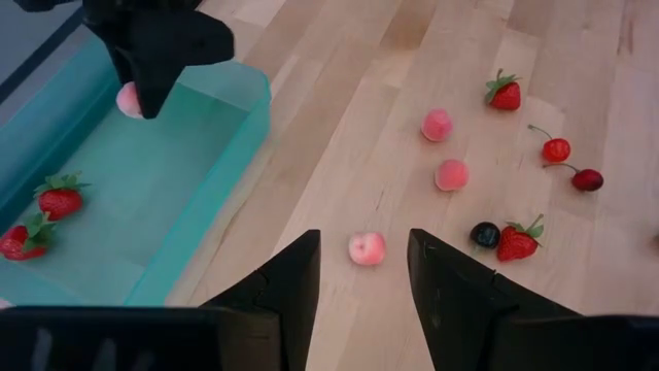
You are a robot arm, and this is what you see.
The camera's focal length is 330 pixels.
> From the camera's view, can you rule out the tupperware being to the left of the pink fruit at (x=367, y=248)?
no
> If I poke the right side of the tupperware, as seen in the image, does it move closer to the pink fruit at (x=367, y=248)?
no
